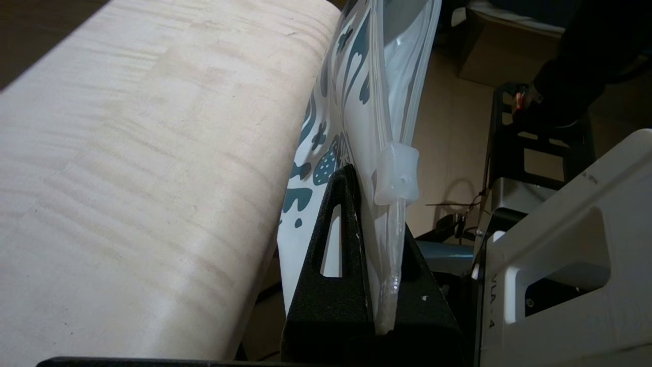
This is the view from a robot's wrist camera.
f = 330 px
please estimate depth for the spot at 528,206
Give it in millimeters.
Looks like 440 mm.

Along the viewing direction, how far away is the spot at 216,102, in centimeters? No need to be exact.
It's 25 cm away.

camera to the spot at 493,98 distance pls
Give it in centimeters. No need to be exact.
It's about 57 cm away.

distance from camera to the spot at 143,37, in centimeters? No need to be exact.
The camera is 28 cm from the spot at 143,37.

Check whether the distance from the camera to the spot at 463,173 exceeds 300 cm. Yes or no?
No.

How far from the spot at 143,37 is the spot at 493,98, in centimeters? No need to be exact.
I get 53 cm.

